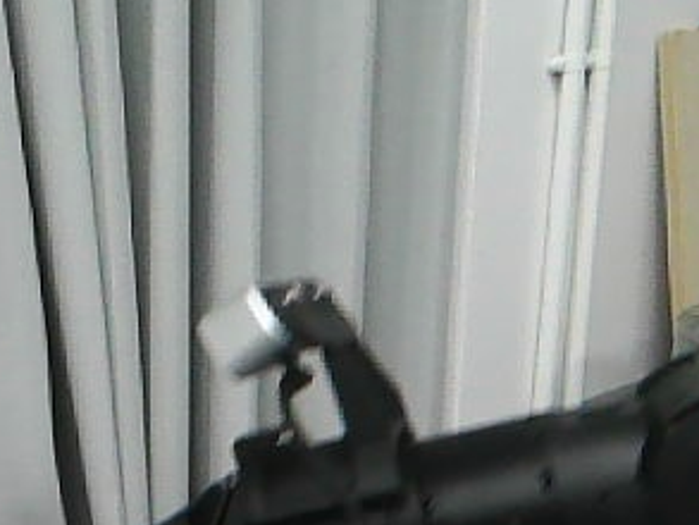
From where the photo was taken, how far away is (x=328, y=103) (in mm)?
908

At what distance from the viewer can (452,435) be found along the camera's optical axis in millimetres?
359

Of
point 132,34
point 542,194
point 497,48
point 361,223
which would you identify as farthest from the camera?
point 542,194

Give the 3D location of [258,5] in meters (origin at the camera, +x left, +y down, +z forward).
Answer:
(0.065, -0.180, 0.839)

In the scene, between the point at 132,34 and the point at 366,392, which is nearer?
the point at 366,392

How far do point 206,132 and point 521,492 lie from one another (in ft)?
1.823

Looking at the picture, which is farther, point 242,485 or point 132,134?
point 132,134

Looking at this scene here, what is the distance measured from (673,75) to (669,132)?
0.186 feet

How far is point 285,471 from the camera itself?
1.131ft

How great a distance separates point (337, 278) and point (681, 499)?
0.633 meters

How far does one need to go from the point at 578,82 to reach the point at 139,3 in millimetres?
476

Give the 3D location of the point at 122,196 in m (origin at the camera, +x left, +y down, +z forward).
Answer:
(0.152, -0.044, 0.784)

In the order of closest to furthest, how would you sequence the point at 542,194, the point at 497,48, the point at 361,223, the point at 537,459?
the point at 537,459 < the point at 361,223 < the point at 497,48 < the point at 542,194

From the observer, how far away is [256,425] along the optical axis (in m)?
0.889

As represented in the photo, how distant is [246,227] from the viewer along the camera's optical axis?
2.834 feet

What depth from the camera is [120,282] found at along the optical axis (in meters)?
0.792

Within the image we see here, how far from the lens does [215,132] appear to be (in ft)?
2.755

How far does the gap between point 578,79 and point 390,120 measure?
0.226 m

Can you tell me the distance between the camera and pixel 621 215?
1224 mm

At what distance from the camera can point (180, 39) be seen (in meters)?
0.807

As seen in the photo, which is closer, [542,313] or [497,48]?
[497,48]

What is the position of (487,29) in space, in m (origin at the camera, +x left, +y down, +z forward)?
(-0.116, -0.197, 1.033)

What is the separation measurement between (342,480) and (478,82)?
73.8 centimetres
